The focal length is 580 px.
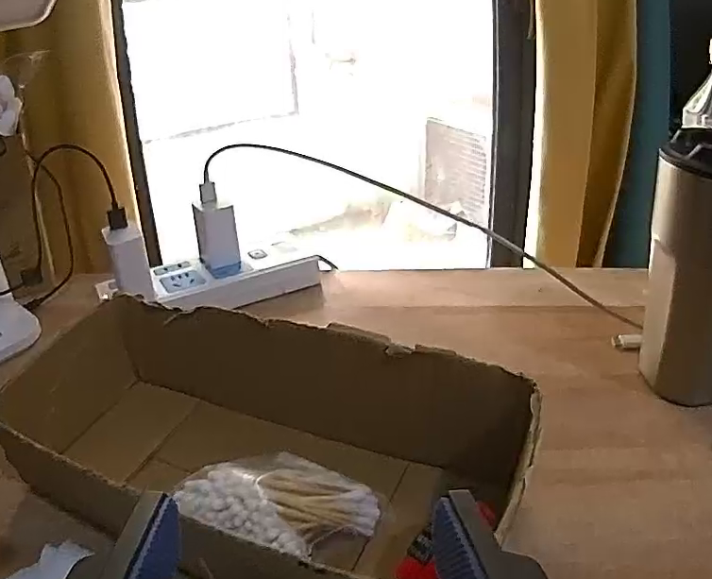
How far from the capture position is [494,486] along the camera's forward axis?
28.3 centimetres

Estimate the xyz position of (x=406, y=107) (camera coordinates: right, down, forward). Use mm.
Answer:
(164, -575, 1772)

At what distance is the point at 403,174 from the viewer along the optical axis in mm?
1960

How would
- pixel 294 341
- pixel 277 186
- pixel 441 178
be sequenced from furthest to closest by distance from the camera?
pixel 277 186
pixel 441 178
pixel 294 341

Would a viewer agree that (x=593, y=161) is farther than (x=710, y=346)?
Yes

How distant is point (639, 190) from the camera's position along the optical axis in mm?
1027

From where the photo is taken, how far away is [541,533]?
0.854 ft

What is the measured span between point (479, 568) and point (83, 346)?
0.997 ft

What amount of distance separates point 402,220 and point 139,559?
2148mm

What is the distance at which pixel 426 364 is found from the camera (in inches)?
11.07

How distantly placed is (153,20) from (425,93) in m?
0.919

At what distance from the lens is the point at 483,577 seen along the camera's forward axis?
0.088 metres

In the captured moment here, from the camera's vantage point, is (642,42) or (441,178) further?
(441,178)

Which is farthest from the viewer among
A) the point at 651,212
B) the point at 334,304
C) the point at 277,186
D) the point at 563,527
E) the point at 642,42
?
the point at 277,186

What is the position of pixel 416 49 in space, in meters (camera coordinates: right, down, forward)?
(0.190, -0.718, 1.634)

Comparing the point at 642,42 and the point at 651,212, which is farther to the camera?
the point at 651,212

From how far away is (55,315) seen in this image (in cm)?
48.3

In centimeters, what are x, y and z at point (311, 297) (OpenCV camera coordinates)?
(-3.8, 0.6, 49.9)

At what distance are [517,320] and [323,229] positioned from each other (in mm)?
1810

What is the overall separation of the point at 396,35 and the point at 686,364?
152.9cm

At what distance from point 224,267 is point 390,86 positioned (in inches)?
55.49

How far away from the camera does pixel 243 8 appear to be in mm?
1691

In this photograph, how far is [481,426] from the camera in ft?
0.914
